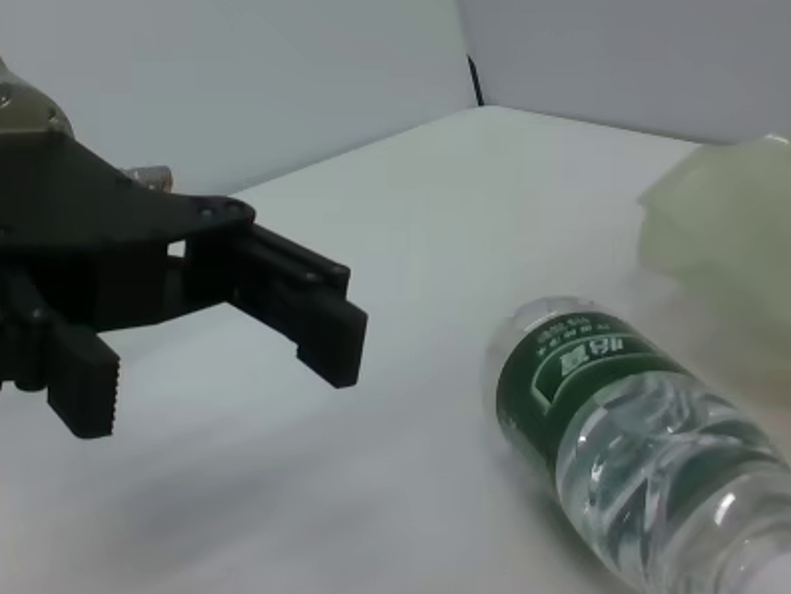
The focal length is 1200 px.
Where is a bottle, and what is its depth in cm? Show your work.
Position in the image: (638, 467)
Opposite edges: (596, 556), (760, 428)
Span in the image = √((760 − 596)² + (556 − 428)²) = 208 px
Real span ≈ 5.9 cm
Depth = focal length × real span / span in the image = 1200 × 5.9 / 208 = 34.0 cm
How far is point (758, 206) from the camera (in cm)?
54.2
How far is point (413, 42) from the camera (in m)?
0.95
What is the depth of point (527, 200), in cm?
73.1
